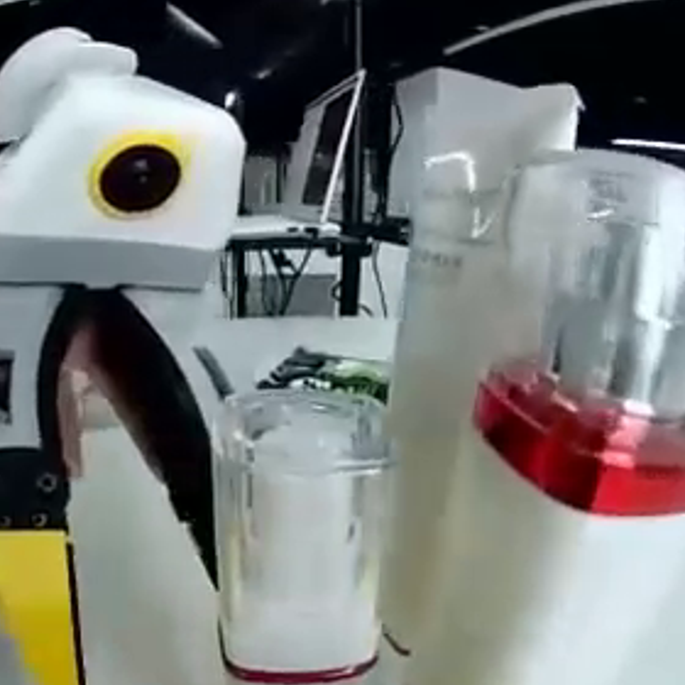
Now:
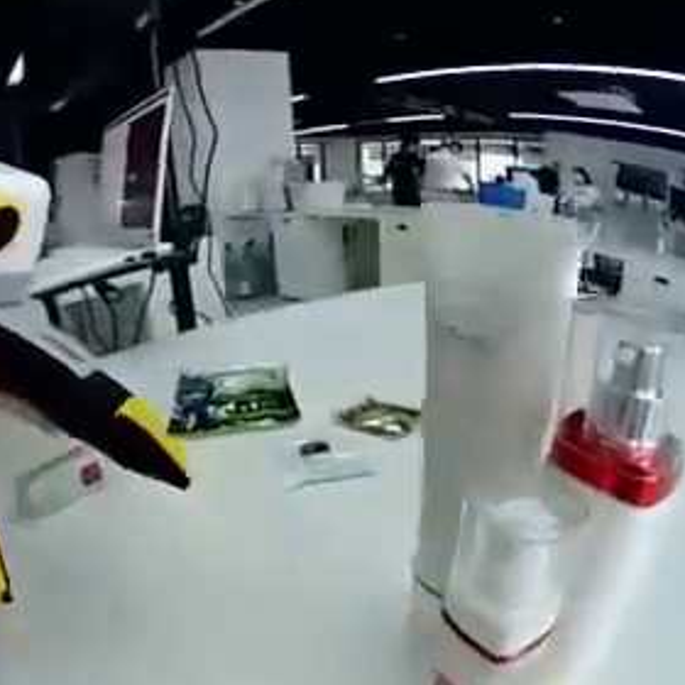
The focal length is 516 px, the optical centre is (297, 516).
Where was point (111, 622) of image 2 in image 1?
[78, 531]
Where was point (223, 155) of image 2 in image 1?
hidden
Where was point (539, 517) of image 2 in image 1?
[353, 463]
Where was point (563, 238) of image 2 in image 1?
[551, 113]
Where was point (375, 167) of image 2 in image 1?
hidden
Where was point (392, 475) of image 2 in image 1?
hidden
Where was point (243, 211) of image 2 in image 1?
hidden
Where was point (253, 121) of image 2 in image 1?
hidden
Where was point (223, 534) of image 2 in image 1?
hidden
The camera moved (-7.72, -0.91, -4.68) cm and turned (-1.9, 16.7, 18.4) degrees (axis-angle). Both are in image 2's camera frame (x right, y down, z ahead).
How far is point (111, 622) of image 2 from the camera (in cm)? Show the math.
Match in image 1: (78, 531)
Lens distortion: too large to triangulate
Depth ~ 26.1 cm
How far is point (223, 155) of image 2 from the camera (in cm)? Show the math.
Match in image 1: hidden, so can't triangulate
Depth ~ 361.7 cm
